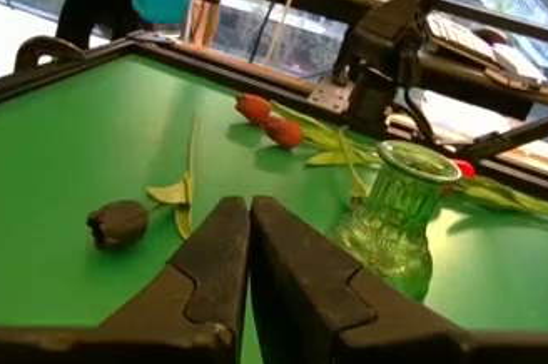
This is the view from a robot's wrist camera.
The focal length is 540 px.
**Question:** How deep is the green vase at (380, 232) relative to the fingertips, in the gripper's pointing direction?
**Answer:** Around 203 mm forward.

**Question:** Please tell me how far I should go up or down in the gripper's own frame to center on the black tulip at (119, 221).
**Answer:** It's 140 mm down.

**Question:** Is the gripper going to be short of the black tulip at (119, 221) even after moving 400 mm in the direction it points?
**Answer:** no

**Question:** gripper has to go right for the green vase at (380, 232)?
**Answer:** yes

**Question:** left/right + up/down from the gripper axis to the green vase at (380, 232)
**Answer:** Move the gripper 105 mm right and 122 mm down.

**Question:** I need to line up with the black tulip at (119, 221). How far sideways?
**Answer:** 67 mm left, more or less.

